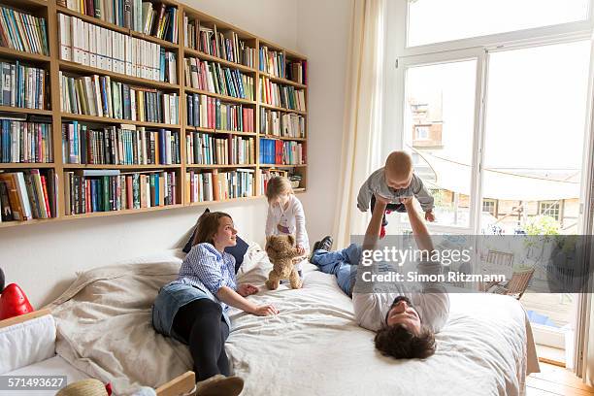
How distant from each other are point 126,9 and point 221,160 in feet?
3.69

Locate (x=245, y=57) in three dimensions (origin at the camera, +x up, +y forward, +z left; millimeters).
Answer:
(1130, 2998, 418)

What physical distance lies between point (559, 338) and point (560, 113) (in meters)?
1.65

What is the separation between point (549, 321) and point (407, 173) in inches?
85.2

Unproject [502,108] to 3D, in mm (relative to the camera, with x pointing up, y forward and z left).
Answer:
(696, 2887, -1592)

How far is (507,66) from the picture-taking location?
2.86m

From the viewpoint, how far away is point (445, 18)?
3094 mm

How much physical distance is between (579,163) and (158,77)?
2921 mm

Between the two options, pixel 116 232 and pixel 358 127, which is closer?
pixel 116 232

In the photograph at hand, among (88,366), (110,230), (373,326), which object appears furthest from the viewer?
(110,230)

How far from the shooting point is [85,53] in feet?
6.31

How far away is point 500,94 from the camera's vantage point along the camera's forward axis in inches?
114

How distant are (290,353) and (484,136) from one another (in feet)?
7.80

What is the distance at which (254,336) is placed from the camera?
1635 mm

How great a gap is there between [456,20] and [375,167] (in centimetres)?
135

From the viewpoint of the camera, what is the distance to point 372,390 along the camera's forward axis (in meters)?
1.23

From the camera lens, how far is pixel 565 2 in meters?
2.62

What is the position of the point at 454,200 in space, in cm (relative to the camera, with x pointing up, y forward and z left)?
(-2, 311, -132)

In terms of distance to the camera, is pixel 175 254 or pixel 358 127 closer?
pixel 175 254

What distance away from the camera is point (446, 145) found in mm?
3113

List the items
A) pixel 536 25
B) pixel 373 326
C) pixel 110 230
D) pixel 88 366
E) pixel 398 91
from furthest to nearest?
pixel 398 91 > pixel 536 25 > pixel 110 230 > pixel 373 326 > pixel 88 366

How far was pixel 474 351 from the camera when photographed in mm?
1485
